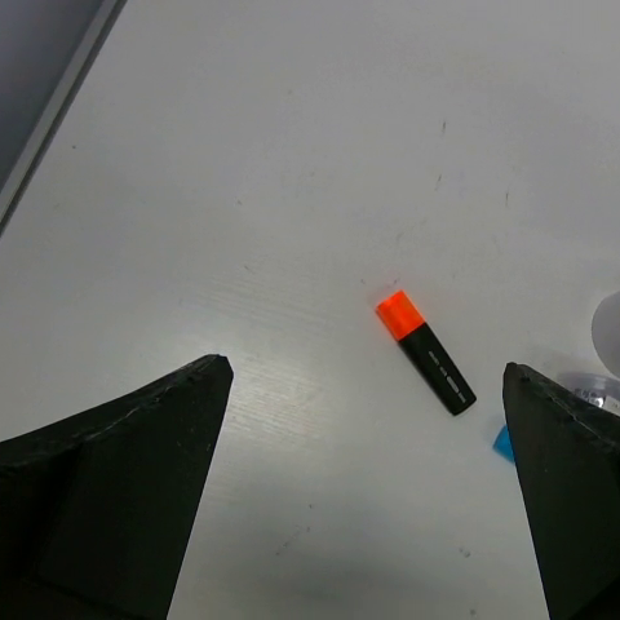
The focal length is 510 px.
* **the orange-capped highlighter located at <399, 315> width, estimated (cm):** 2.5
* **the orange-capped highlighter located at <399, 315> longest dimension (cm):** 10.2
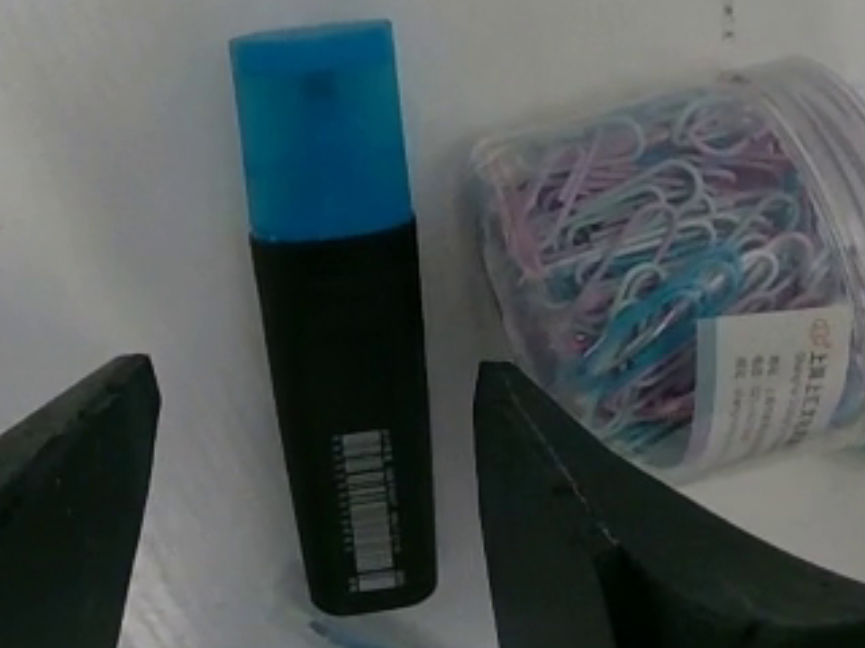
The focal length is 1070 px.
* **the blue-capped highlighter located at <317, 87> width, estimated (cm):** 2.5
